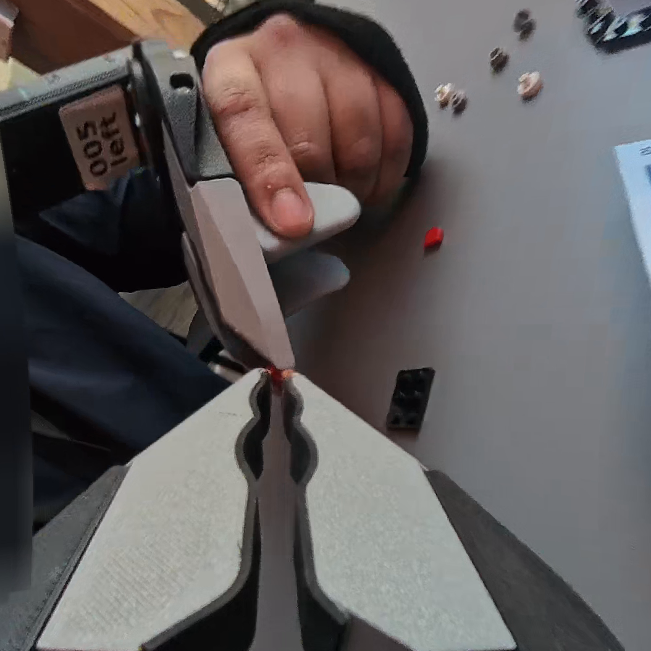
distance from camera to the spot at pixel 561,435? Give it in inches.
5.7 inches
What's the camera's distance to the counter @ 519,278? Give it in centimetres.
18.4 centimetres
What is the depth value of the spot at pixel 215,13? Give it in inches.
167.4 inches
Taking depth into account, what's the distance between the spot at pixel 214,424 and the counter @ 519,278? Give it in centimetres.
12.4 centimetres
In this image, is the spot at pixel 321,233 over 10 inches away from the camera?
no
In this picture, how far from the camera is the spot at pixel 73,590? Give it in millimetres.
62 millimetres
